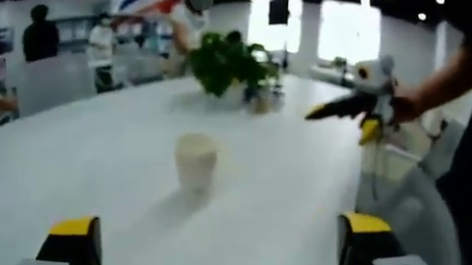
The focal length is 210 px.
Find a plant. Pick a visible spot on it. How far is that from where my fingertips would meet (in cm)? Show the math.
Where the fingertips would meet: pixel (210, 210), depth ~ 12.4 cm
Plant: pixel (224, 62), depth ~ 71.6 cm
Forward = object depth - fingertip depth = 71.6 - 12.4 = 59.2 cm
Right of the fingertips ~ 3.9 cm
Down from the fingertips ~ -28.9 cm
Total distance = sqrt(forward**2 + right**2 + down**2) = sqrt(59.2**2 + 3.9**2 + (-28.9)**2) = 66.0 cm
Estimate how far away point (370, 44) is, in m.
3.718
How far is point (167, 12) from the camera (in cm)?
500.6
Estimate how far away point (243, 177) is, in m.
0.444
